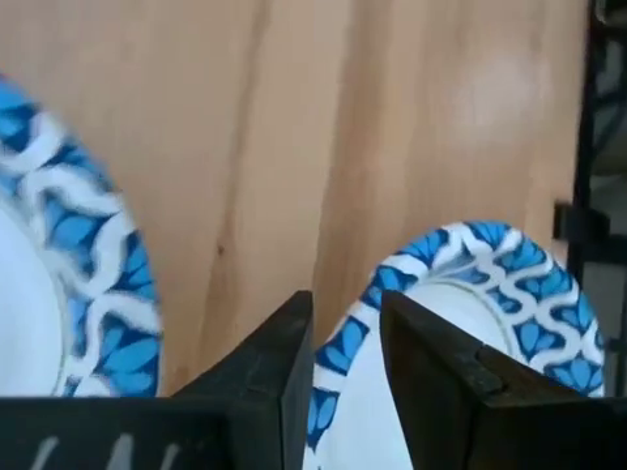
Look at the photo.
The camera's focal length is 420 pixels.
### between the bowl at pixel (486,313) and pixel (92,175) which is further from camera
bowl at pixel (486,313)

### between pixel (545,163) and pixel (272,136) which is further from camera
pixel (545,163)

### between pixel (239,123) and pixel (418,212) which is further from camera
pixel (418,212)

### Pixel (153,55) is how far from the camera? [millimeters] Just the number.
164

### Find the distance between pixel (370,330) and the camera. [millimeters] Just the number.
154

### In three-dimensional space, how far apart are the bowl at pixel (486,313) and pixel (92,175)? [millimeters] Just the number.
203

